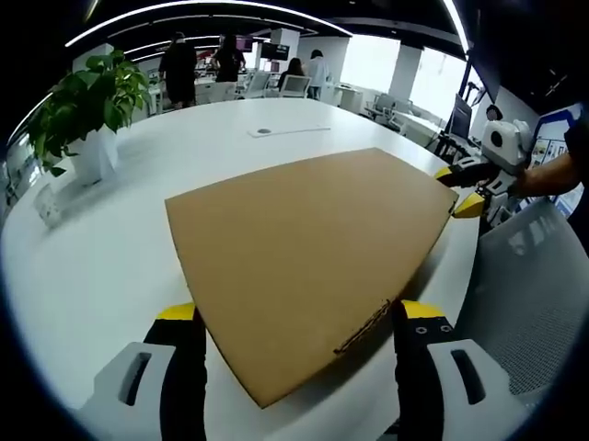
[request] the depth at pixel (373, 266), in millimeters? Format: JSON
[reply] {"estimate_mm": 107}
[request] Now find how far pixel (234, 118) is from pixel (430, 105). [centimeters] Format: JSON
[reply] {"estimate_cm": 495.8}
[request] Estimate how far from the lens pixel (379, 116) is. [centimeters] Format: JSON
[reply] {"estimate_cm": 390.2}
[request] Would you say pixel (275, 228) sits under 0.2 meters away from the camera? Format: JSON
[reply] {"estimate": true}
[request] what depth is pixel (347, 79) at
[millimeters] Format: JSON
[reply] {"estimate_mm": 4496}
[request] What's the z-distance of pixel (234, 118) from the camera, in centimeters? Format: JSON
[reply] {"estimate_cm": 60.2}
